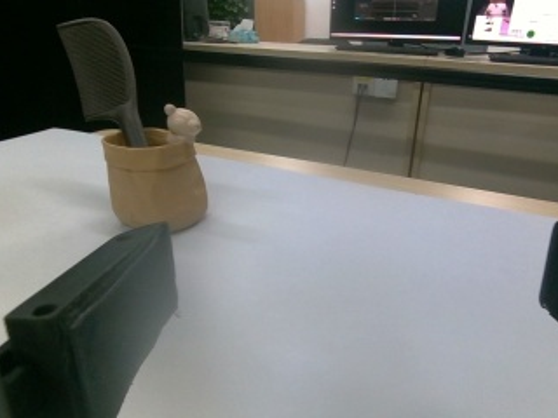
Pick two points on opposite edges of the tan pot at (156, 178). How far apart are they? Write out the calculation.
True span ~ 7.4 cm
Edge pixels: (111, 186), (200, 173)
Span in pixels = sqrt((200 - 111)**2 + (186 - 173)**2) = 90 px
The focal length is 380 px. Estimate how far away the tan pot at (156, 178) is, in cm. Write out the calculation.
Distance from the camera = focal length * true span / span in pixels = 380 * 7.4 / 90 = 31.2 cm
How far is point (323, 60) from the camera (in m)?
1.176
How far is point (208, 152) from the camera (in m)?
0.602
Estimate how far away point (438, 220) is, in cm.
36.8
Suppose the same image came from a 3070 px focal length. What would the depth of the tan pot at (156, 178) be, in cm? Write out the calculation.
Distance from the camera = focal length * true span / span in pixels = 3070 * 7.4 / 90 = 252.4 cm
